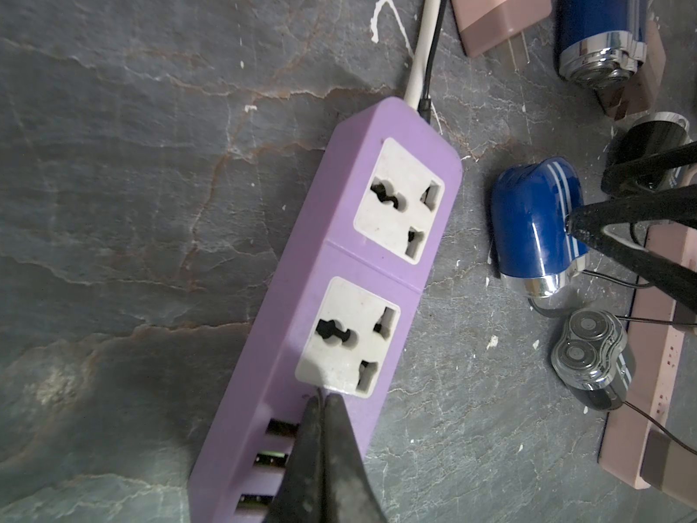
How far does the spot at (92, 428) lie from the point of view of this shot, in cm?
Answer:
9.0 cm
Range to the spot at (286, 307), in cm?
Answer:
9.8 cm
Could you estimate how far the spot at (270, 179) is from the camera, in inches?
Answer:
4.4 in
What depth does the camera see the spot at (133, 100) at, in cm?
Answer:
8.7 cm
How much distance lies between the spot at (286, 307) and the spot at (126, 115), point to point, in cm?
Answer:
7.8 cm
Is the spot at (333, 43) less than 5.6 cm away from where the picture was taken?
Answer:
no
